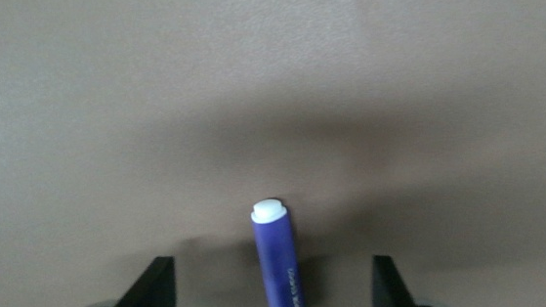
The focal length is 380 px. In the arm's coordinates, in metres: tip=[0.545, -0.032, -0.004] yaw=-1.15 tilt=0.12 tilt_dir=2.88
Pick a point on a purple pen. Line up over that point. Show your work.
Purple pen: at (278, 273)
Where the gripper would land: (273, 268)
Error right in the image ≈ 0.003 m
Error up in the image ≈ 0.002 m
Image right, in the arm's axes = (cos(yaw), sin(yaw)) = (cos(-1.15), sin(-1.15)) = (0.408, -0.913)
Image up, in the arm's axes = (-sin(yaw), cos(yaw)) = (0.913, 0.408)
Move = error right * image right + error up * image up = 0.003 * (0.408, -0.913) + 0.002 * (0.913, 0.408) = (0.003, -0.002) m
Target = tip + move = (0.545, -0.032) + (0.003, -0.002) = (0.548, -0.034) m
Distance to move = sqrt(0.003^2 + (-0.002)^2) = 0.004 m
Lined up before the move (within 0.02 m)? 0.004 < 0.02, so yes
